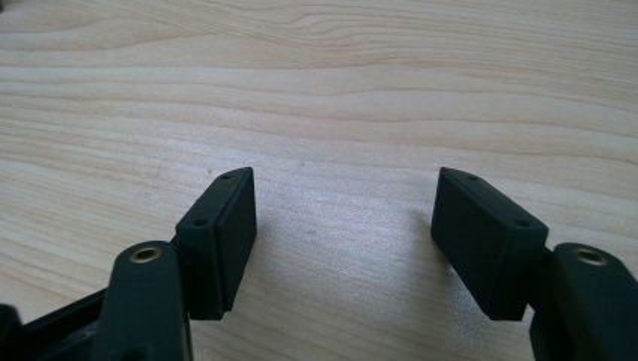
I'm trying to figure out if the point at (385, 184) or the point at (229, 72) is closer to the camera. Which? point at (385, 184)
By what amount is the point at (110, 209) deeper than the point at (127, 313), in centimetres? 6.1
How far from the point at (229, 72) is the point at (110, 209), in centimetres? 7.3
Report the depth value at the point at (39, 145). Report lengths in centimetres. 12.4
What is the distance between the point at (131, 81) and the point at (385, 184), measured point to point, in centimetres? 11.5
